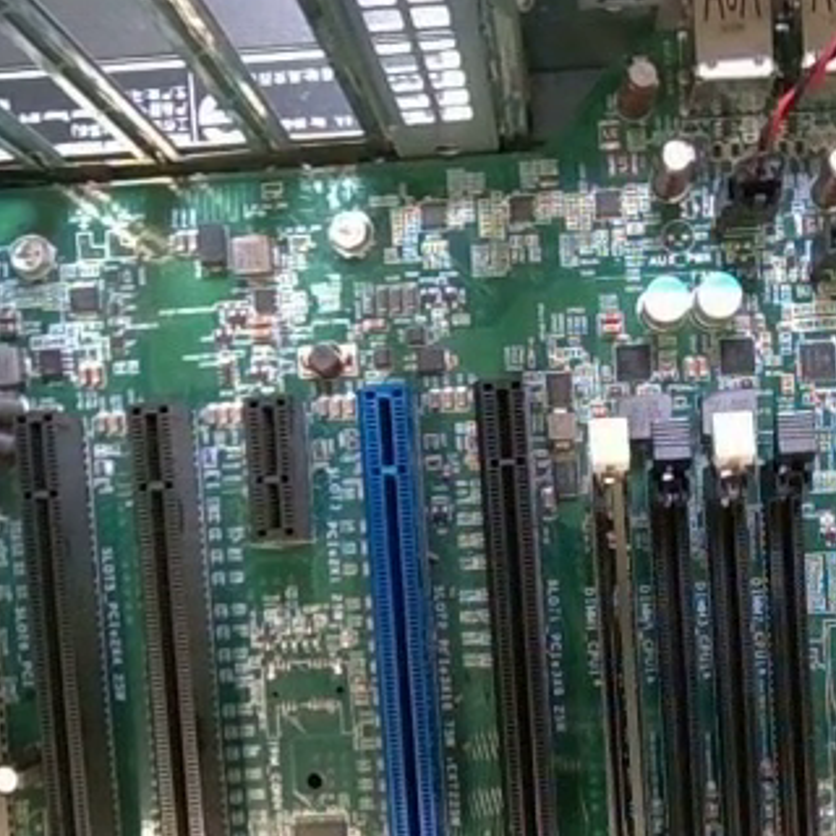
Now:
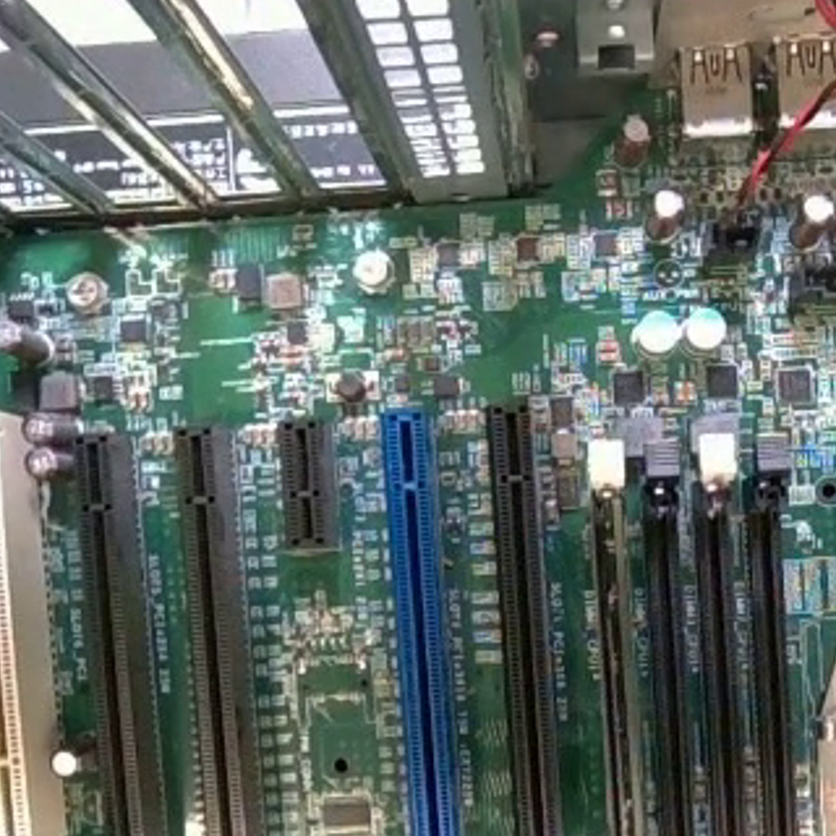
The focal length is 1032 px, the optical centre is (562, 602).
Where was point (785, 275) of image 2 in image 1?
[806, 238]
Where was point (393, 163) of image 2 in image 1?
[371, 110]
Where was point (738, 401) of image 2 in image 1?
[754, 377]
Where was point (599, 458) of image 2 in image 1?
[601, 440]
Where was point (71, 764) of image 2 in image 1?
[13, 779]
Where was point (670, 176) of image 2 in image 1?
[680, 127]
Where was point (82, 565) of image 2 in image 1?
[26, 559]
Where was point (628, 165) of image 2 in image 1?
[633, 116]
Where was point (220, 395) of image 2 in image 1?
[181, 371]
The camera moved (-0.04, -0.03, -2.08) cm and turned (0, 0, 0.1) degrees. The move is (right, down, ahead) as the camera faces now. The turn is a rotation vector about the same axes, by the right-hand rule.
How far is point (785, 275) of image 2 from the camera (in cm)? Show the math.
Match in image 1: (806, 238)
Lens distortion: small
Corrected for the turn = (806, 238) rotated by (0, 0, -0.1) degrees = (805, 238)
Shift in y = 238 - 275 = -37 px
Pixels from centre = 238 - 602 = -364 px
Depth = (focal length * move down - pixels from centre * move ahead) / shift = (1032 * (-0.03) - (-364) * (-2.08)) / (-37) = (-30.96 - 757.12) / (-37) = -788.08 / (-37) = 21.3 cm
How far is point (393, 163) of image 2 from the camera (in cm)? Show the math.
Match in image 1: (371, 110)
Lens distortion: small
Corrected for the turn = (371, 110) rotated by (0, 0, -0.1) degrees = (370, 110)
Shift in y = 110 - 163 = -53 px
Pixels from centre = 110 - 602 = -492 px
Depth = (focal length * move down - pixels from centre * move ahead) / shift = (1032 * (-0.03) - (-492) * (-2.08)) / (-53) = (-30.96 - 1023.36) / (-53) = -1054.32 / (-53) = 19.9 cm
